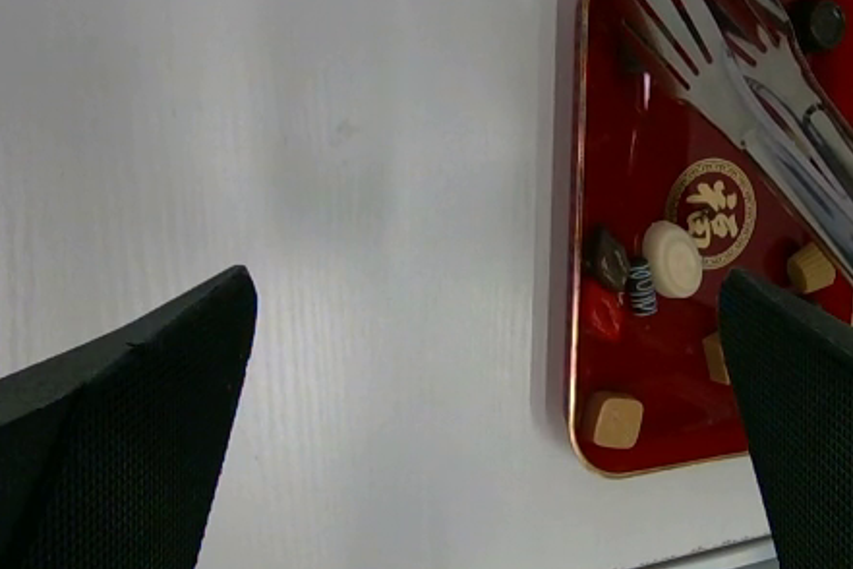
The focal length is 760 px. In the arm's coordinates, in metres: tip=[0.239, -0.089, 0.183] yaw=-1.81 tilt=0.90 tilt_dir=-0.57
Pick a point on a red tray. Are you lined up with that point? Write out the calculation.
Red tray: pixel (645, 153)
Where the gripper would land if lowered vertically: (330, 222)
Offset right in the picture ≈ 0.147 m
Offset up in the picture ≈ 0.028 m
Picture right, in the arm's axes = (cos(yaw), sin(yaw)) = (cos(-1.81), sin(-1.81)) = (-0.237, -0.972)
Picture up, in the arm's axes = (-sin(yaw), cos(yaw)) = (0.972, -0.237)
Move = offset right × picture right + offset up × picture up = 0.147 × (-0.237, -0.972) + 0.028 × (0.972, -0.237) = (-0.008, -0.150) m
New position = tip + move = (0.239, -0.089) + (-0.008, -0.150) = (0.231, -0.239) m
Length of the move = √((-0.008)² + (-0.150)²) = 0.150 m
Lined up (within 0.02 m)? 0.150 ≥ 0.02, so no
